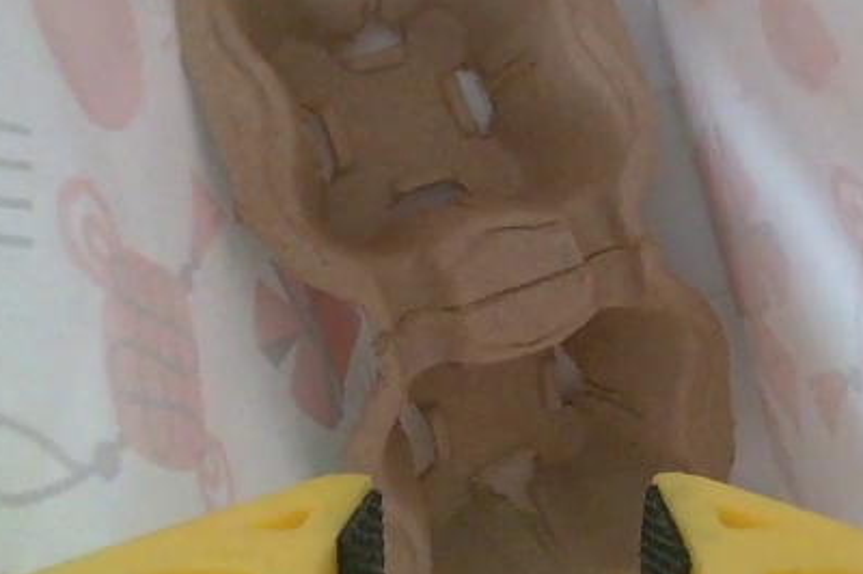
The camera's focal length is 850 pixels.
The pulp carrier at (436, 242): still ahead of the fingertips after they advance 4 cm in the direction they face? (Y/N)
Y.
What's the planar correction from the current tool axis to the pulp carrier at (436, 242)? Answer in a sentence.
It's 1.7 cm to the left and 2.1 cm down.
